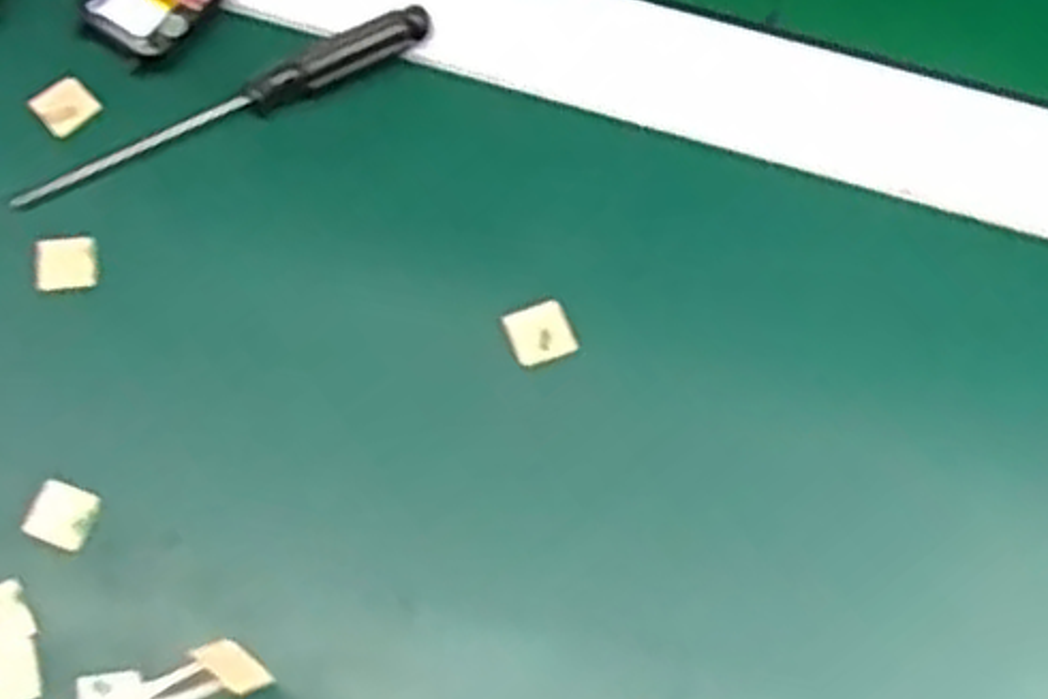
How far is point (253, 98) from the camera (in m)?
0.40
